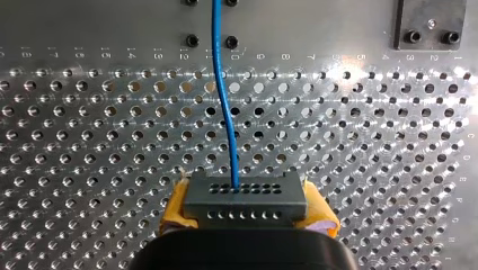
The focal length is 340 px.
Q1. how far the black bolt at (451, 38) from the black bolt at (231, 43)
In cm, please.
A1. 17.1 centimetres

